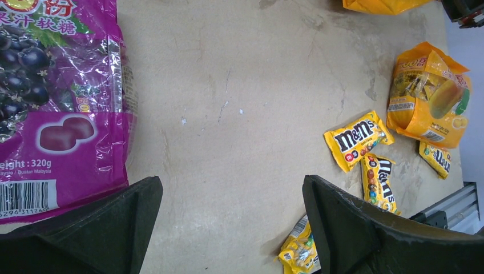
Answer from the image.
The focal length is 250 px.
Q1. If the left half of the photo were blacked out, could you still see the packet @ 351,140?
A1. yes

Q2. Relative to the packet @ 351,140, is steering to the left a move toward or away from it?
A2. away from

